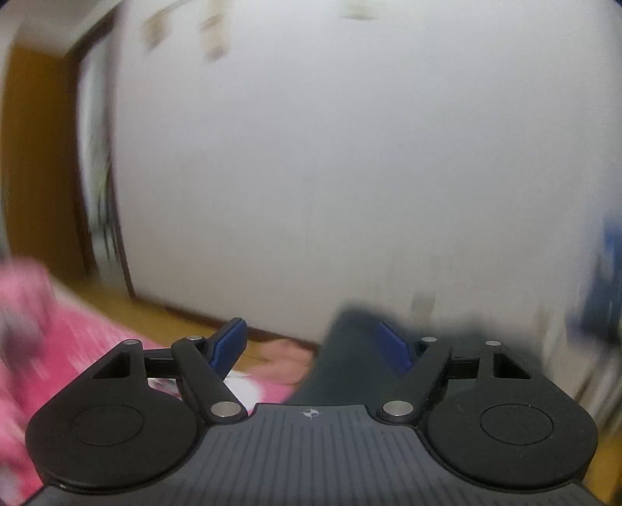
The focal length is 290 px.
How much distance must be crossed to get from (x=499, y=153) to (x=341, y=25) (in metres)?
0.68

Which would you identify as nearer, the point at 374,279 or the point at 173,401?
the point at 173,401

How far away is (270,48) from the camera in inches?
34.58

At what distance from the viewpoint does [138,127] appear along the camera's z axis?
119.6 cm

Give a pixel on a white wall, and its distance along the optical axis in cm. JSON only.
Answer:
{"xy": [331, 156], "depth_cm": 94.0}

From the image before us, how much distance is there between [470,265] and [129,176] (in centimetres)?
164.8

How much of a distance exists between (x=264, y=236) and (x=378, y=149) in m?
0.53

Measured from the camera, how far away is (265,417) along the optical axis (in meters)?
0.06

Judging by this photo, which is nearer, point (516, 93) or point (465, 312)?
point (516, 93)

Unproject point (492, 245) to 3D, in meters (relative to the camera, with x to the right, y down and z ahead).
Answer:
(0.592, -0.038, 0.843)

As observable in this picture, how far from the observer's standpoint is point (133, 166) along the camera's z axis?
4.173ft

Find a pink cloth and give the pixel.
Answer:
(47,323)

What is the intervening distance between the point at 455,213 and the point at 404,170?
21.5 cm

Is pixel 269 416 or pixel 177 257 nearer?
pixel 269 416

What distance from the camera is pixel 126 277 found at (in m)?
1.56

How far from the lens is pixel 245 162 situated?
3.439ft

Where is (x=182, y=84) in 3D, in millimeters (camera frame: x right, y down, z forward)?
(-590, -770, 1040)

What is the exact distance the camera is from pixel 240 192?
109.2 centimetres

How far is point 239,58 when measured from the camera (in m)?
0.93

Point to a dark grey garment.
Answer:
(350,358)
